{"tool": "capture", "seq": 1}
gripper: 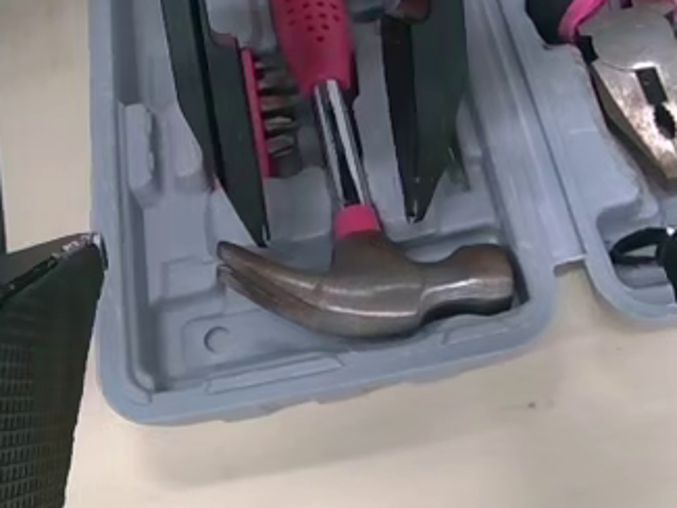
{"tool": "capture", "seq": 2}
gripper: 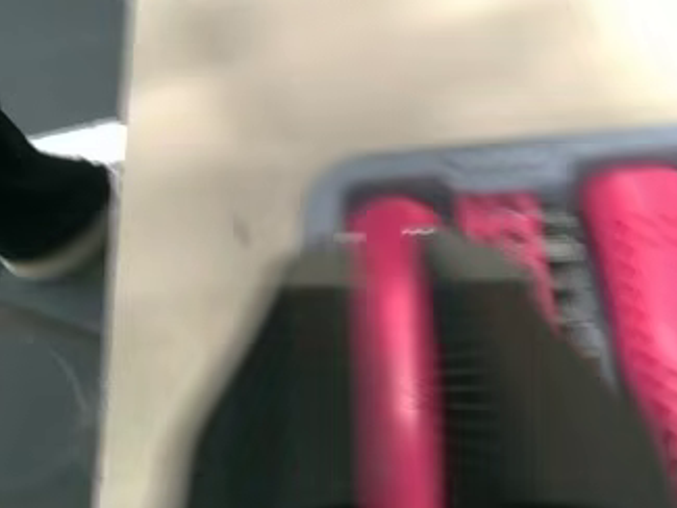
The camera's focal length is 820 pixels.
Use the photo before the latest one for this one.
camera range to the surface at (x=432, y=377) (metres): 0.230
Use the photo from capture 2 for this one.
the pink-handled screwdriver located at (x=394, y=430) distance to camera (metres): 0.072
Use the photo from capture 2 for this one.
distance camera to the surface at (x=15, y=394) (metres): 0.315
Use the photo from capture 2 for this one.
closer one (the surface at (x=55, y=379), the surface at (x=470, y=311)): surface at (x=470, y=311)
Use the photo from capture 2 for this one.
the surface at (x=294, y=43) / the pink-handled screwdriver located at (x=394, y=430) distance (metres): 0.196
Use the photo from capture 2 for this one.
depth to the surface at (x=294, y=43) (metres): 0.250
